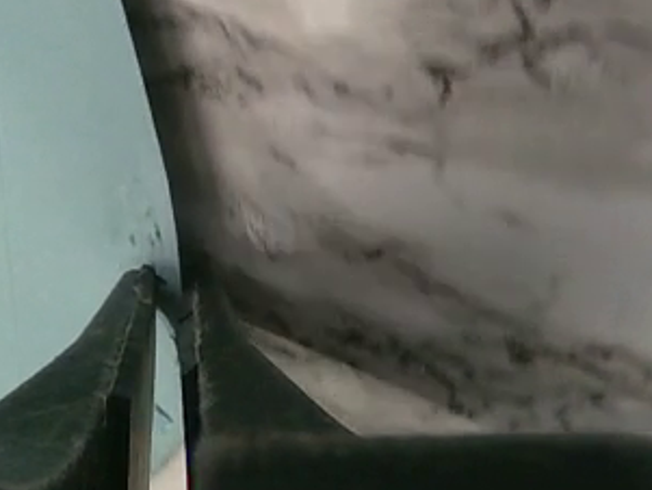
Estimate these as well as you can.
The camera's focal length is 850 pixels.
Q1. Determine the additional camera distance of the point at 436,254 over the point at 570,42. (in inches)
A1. 1.0 inches

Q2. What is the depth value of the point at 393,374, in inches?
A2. 5.6 inches

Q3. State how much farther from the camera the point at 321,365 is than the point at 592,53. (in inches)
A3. 2.0 inches

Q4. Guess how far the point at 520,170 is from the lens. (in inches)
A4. 4.4 inches

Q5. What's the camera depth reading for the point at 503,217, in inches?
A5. 4.6 inches

